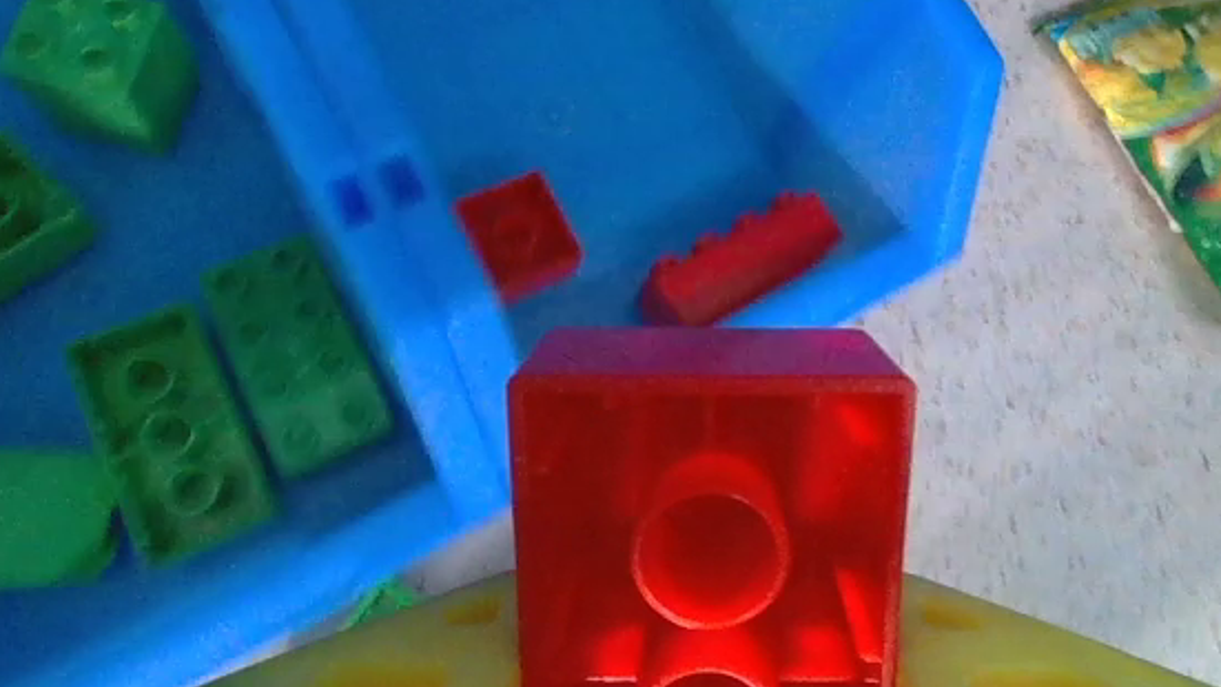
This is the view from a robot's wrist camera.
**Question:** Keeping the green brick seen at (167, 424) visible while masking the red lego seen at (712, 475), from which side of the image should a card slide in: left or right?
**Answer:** Right.

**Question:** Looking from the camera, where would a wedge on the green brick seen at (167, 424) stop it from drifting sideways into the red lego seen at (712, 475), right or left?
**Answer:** Right.

